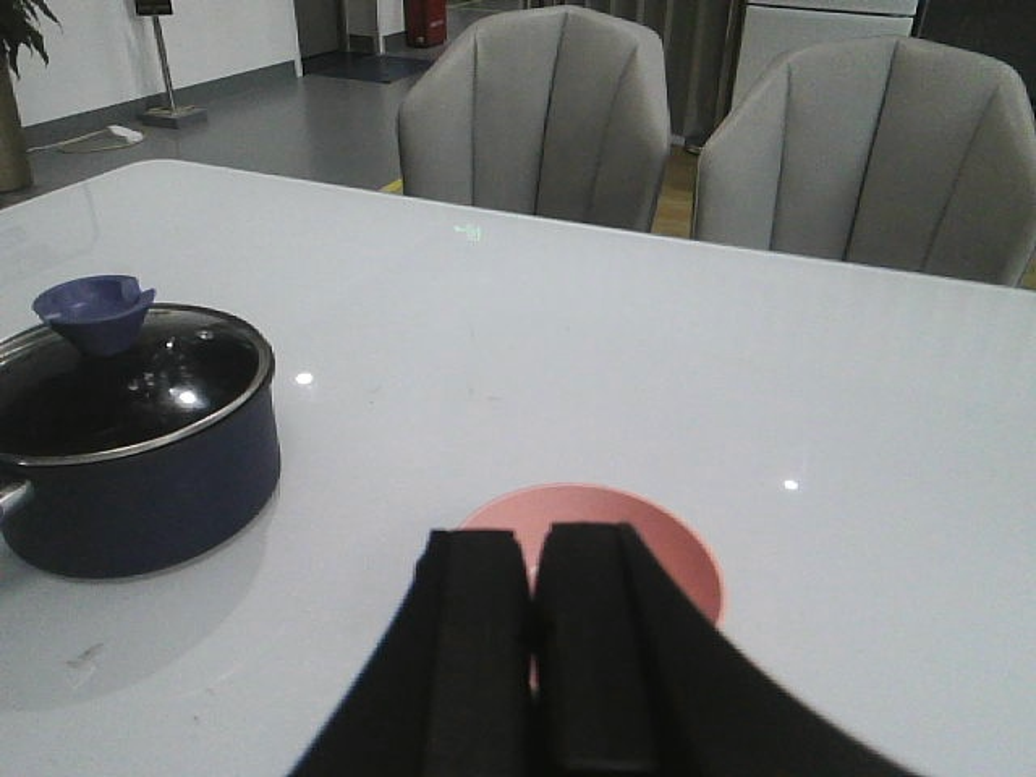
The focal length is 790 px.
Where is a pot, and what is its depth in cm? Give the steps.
Position in the image: (148, 488)
Opposite edges: (140, 332), (140, 573)
Apparent size = 573 − 332 = 241 px
Physical size ≈ 13.3 cm
Depth = focal length × physical size / apparent size = 790 × 13.3 / 241 = 43.6 cm
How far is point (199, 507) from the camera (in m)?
0.432
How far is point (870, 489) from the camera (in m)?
0.523
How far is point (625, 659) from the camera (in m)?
0.082
